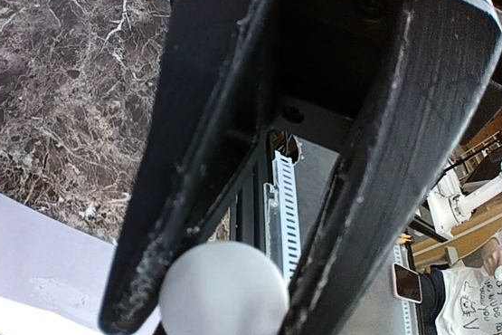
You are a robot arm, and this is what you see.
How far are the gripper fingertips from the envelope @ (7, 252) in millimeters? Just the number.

220

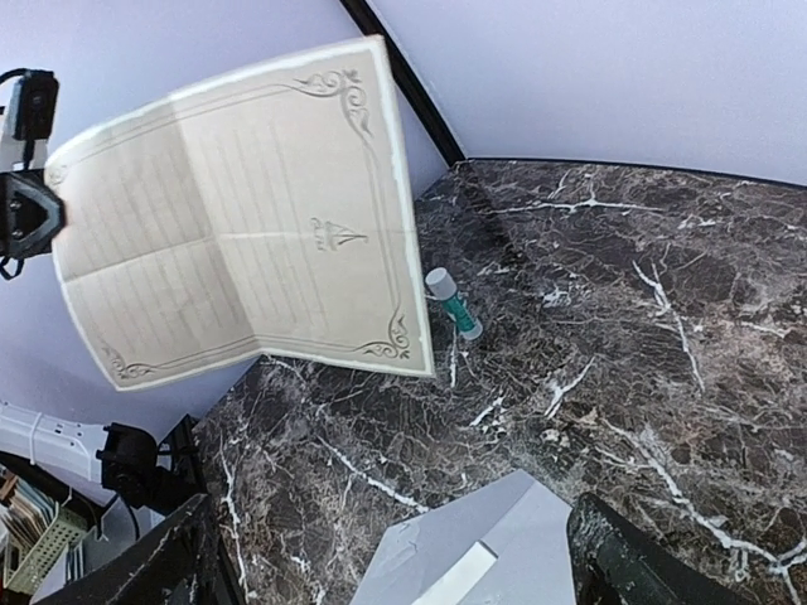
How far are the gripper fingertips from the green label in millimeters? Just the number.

348

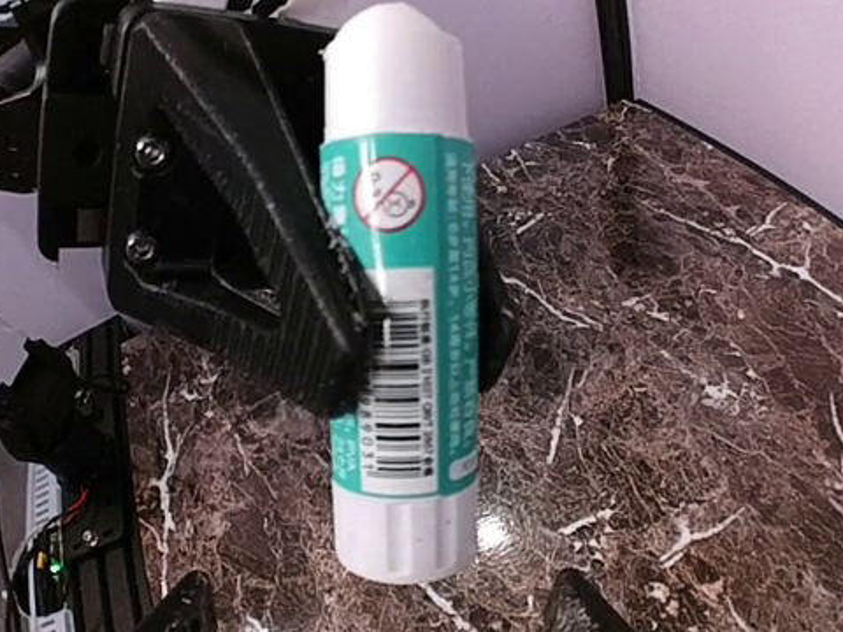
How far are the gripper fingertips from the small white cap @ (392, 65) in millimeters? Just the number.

85

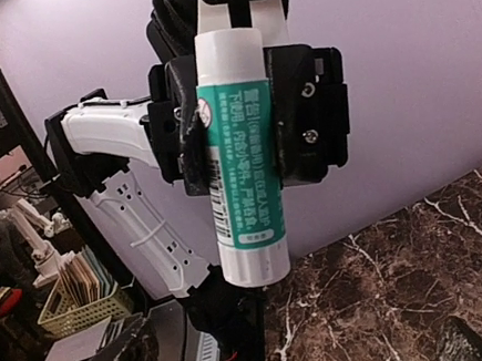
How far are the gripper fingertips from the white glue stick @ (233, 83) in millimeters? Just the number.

74

